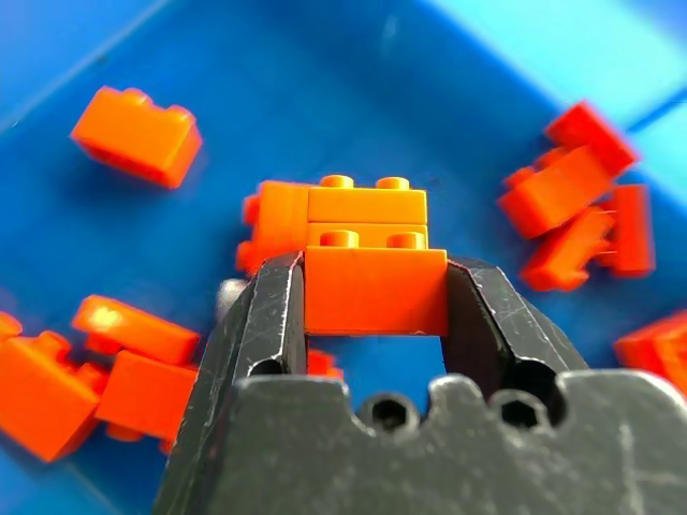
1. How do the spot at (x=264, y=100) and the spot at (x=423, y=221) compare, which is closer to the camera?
the spot at (x=423, y=221)
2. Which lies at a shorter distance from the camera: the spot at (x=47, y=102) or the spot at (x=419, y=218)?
the spot at (x=419, y=218)
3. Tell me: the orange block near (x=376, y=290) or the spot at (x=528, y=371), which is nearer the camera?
the spot at (x=528, y=371)
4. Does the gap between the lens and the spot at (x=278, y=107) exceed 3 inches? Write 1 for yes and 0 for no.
1
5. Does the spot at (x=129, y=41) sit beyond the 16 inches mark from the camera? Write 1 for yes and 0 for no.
0
